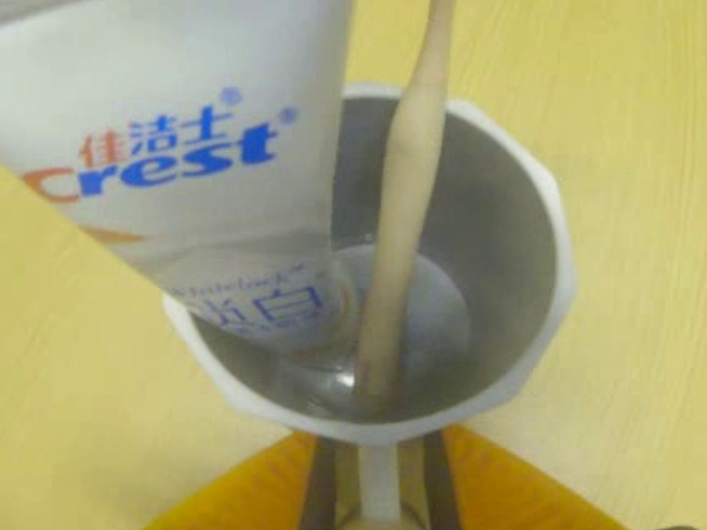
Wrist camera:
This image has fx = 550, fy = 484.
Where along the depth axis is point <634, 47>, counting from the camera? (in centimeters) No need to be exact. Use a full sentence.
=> Point <634, 47> appears at a camera distance of 25 centimeters.
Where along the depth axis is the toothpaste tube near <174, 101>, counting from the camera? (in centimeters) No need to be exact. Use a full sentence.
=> The toothpaste tube near <174, 101> appears at a camera distance of 4 centimeters.
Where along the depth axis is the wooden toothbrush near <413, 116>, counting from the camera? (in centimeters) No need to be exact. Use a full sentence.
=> The wooden toothbrush near <413, 116> appears at a camera distance of 10 centimeters.
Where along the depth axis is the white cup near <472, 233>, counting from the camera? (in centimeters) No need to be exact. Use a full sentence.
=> The white cup near <472, 233> appears at a camera distance of 14 centimeters.
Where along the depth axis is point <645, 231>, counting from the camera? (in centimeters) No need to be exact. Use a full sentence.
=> Point <645, 231> appears at a camera distance of 21 centimeters.
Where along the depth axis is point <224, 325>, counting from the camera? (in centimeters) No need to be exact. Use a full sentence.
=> Point <224, 325> appears at a camera distance of 9 centimeters.
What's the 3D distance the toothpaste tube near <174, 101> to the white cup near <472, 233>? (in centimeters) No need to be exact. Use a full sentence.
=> The vector from the toothpaste tube near <174, 101> to the white cup near <472, 233> has a length of 10 centimeters.
